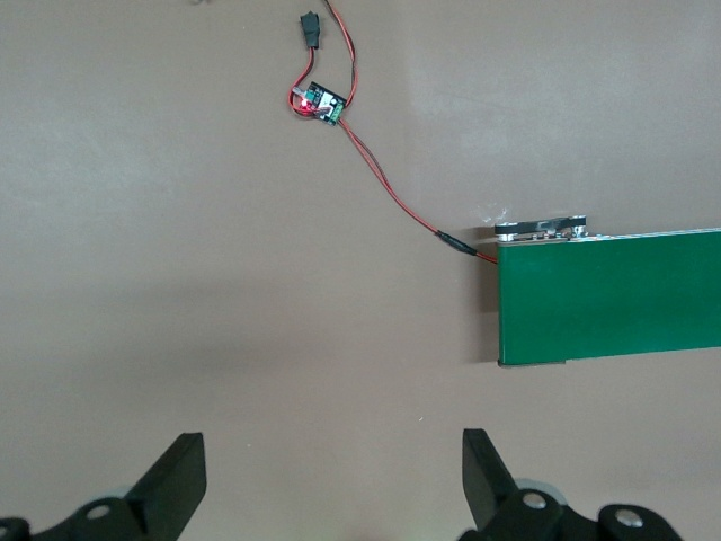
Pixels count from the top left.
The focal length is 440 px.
> What depth does the camera see the point at [604, 331] at? Report lengths in mm.
534
> Quick one: how much further out is the point at [488, 416] than the point at [379, 28]? Report lengths in mm.
100
> depth from camera for the point at [39, 367]
Report lengths in mm.
597
> Guess how far the point at [326, 262] is from the lens. Report lengths in mm.
582
> Can you measure the point at [326, 262] to the point at [626, 315]? Report lengths in mm.
382
> Depth to the point at [61, 50], please. Report lengths in mm.
523
